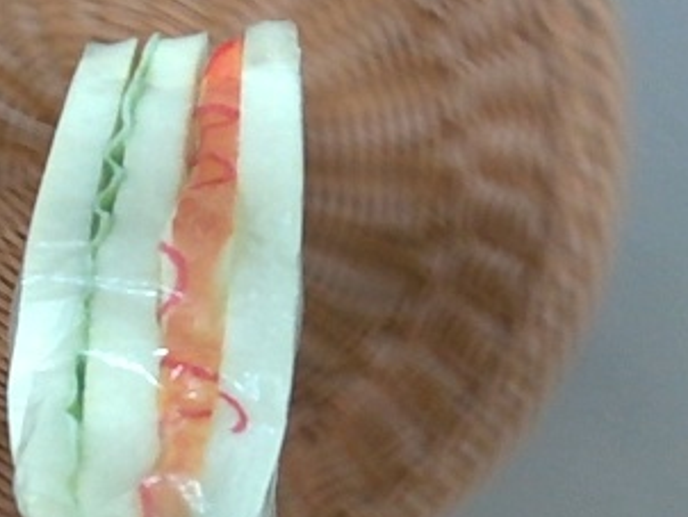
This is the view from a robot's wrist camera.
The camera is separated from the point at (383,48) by 28 cm.
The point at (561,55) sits 24 cm from the camera.
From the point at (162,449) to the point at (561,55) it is 16 cm.
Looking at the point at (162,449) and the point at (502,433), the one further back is the point at (502,433).
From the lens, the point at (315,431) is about 30 cm away.
